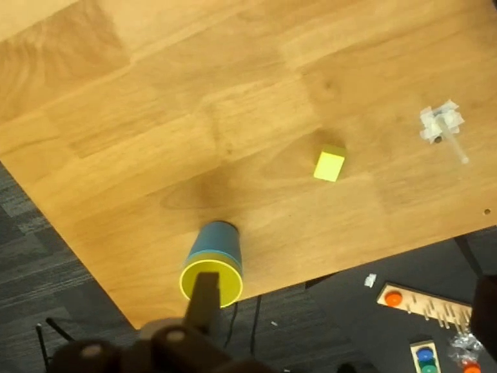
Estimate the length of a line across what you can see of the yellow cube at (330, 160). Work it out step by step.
Real span: about 4.1 cm
Edge pixels: (324, 179), (336, 146)
Span in the image = sqrt((336 - 324)^2 + (179 - 146)^2) = 35 px
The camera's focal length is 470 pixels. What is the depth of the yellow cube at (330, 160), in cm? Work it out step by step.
Distance = focal length * real span / span in the image = 470 * 4.1 / 35 = 55.1 cm
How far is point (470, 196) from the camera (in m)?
0.613
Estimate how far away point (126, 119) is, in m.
0.574
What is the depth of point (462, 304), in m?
1.027
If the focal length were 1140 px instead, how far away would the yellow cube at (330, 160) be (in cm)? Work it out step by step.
Distance = focal length * real span / span in the image = 1140 * 4.1 / 35 = 133.5 cm
